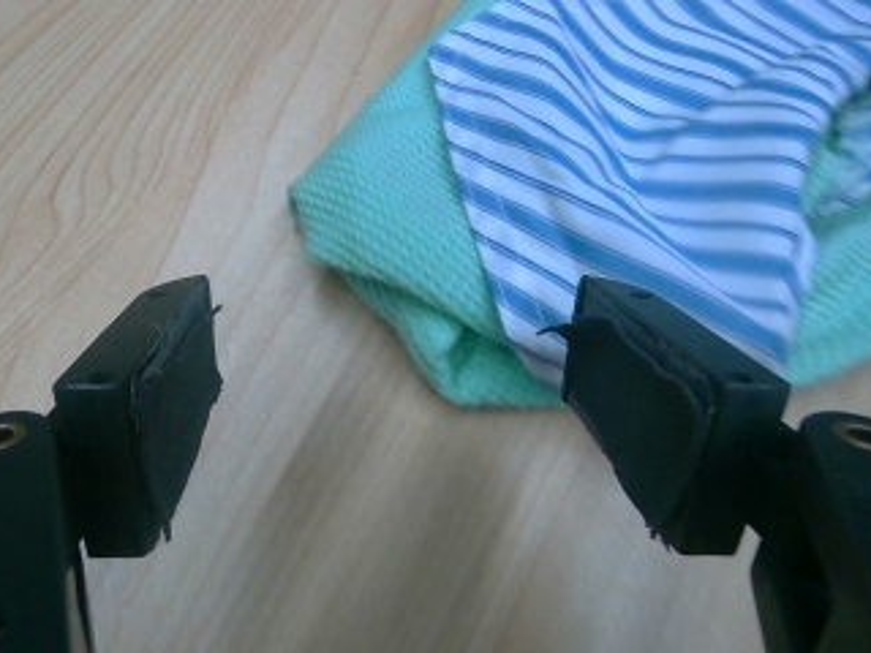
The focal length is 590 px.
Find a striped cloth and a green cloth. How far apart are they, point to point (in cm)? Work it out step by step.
Striped cloth: at (641, 112), depth ≈ 15.5 cm
Green cloth: at (382, 219), depth ≈ 13.5 cm
Gap in the image plane ≈ 7.6 cm
Depth gap = 15.5 − 13.5 = 2.0 cm
Straight-line distance = √(gap in the image plane² + depth gap²) = √(7.6² + 2.0²) = 7.9 cm
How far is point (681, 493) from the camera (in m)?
0.07
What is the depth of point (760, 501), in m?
0.07
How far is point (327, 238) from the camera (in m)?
0.14
